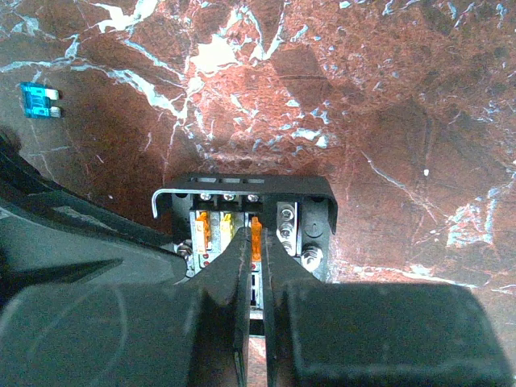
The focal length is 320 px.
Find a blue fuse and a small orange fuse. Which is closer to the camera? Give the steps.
Blue fuse: at (36, 94), depth ≈ 16.9 cm
Small orange fuse: at (255, 223), depth ≈ 14.9 cm
Depths: 14.9 < 16.9
Closer to the camera: small orange fuse
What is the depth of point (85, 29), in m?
0.159
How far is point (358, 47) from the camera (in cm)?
14.9
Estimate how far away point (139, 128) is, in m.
0.173
